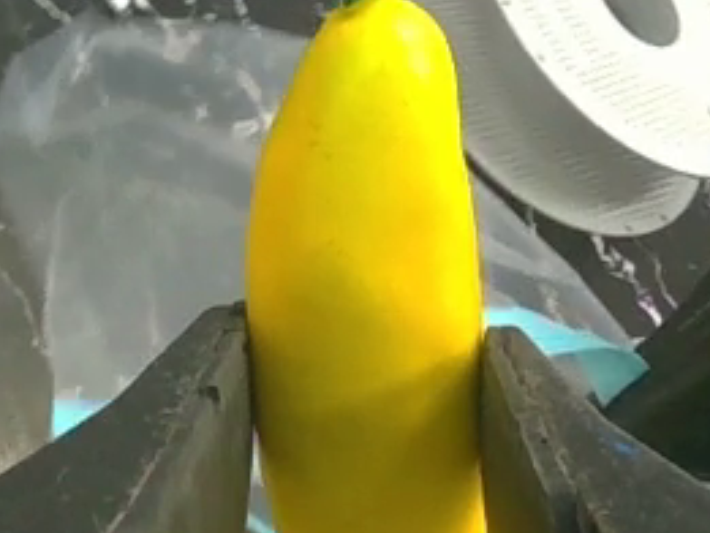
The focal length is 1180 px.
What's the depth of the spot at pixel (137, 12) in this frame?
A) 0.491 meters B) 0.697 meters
A
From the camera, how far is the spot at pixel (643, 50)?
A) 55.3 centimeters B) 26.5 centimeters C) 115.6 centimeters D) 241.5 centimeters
A
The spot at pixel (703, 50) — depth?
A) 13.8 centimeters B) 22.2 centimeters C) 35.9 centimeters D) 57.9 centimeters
D
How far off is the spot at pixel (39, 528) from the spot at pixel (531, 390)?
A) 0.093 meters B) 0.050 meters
B
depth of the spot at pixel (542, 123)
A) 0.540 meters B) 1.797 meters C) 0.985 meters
A
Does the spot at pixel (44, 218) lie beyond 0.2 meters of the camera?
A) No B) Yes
B
